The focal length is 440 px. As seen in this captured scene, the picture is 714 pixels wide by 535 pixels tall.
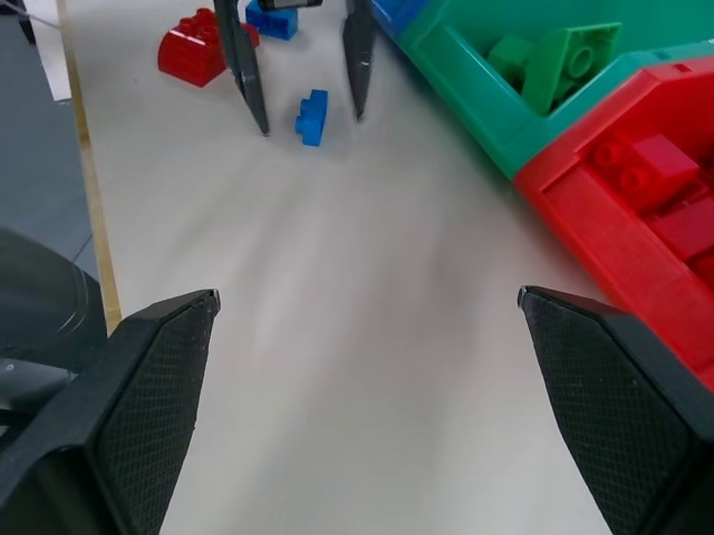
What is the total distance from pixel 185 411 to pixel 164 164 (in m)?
0.174

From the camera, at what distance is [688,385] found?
0.201ft

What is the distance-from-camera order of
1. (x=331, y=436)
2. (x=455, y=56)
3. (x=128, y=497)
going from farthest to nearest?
1. (x=455, y=56)
2. (x=331, y=436)
3. (x=128, y=497)

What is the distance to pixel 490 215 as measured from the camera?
0.223 metres

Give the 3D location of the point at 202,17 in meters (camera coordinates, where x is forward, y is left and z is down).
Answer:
(0.263, 0.090, -0.150)

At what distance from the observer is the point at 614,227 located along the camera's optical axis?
7.13 inches

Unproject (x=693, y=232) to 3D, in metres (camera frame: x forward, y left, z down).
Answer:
(0.172, -0.135, -0.013)

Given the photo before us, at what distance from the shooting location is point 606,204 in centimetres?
18.3

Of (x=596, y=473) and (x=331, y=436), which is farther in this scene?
(x=331, y=436)

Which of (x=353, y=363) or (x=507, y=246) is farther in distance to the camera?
(x=507, y=246)

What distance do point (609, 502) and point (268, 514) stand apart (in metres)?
0.104

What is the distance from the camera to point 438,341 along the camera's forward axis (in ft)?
0.589

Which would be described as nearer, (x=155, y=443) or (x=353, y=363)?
(x=155, y=443)

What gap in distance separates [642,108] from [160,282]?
213mm

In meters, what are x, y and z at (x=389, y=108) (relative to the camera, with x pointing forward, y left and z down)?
(0.267, -0.023, -0.096)

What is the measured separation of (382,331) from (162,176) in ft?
0.436

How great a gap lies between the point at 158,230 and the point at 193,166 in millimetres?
43

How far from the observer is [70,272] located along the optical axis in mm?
412

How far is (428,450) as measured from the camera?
6.07 inches

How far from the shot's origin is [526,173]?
0.203 metres

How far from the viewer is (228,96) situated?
0.258 meters

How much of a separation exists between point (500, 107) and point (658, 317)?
11.8 centimetres

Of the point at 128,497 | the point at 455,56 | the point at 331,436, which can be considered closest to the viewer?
the point at 128,497
